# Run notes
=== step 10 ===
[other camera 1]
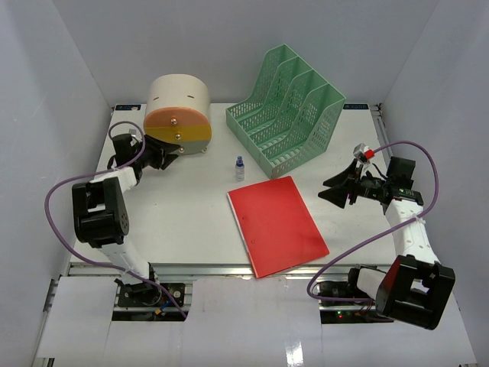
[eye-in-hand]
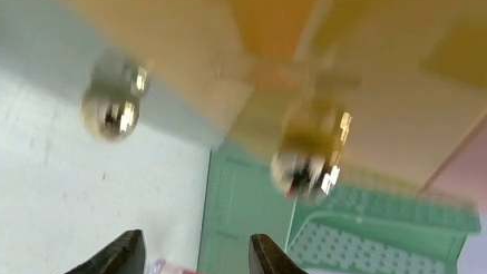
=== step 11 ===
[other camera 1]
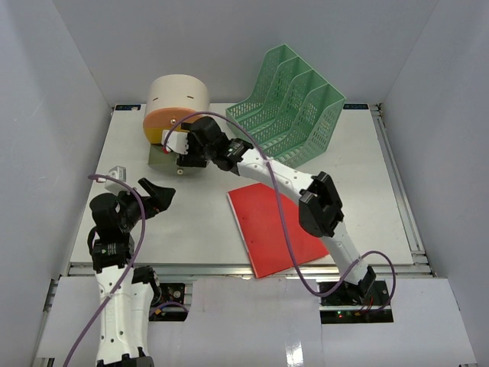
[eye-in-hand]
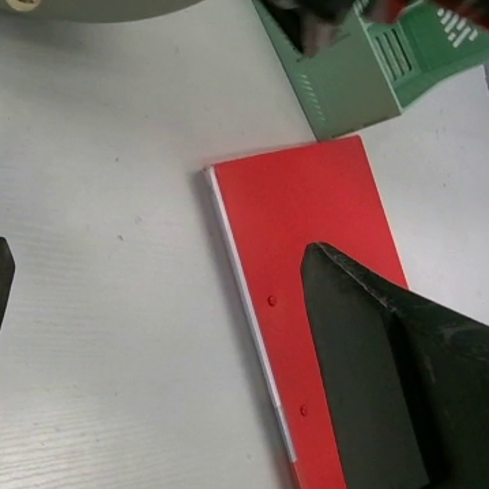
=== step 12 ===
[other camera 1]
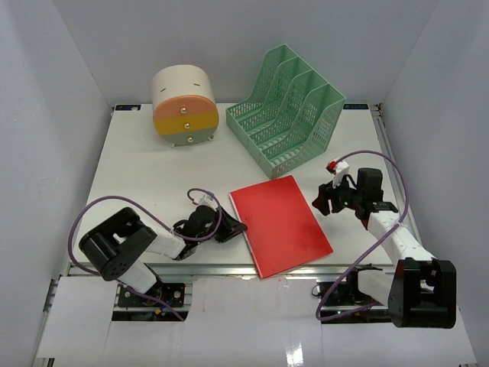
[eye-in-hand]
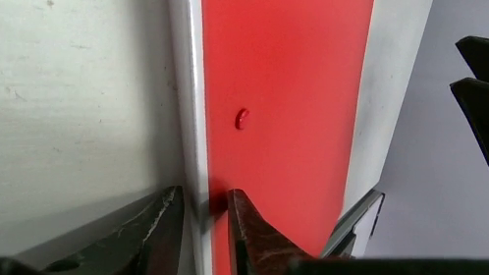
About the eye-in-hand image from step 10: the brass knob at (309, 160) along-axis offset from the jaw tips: 0.011 metres
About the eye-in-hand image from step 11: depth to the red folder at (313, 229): 0.474 metres
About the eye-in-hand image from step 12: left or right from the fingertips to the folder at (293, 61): right
